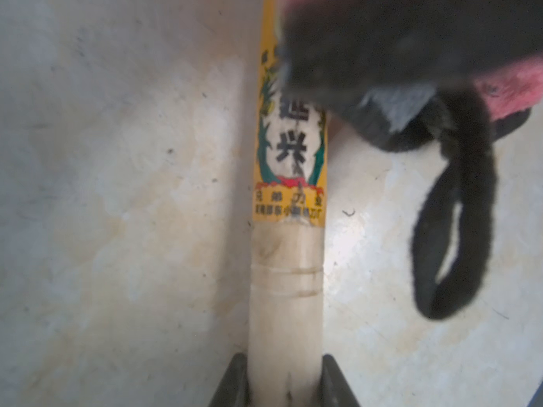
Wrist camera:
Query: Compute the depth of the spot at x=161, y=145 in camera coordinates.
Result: about 8.4 cm
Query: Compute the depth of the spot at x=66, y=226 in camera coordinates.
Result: about 7.8 cm
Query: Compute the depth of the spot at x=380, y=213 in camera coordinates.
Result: about 10.3 cm
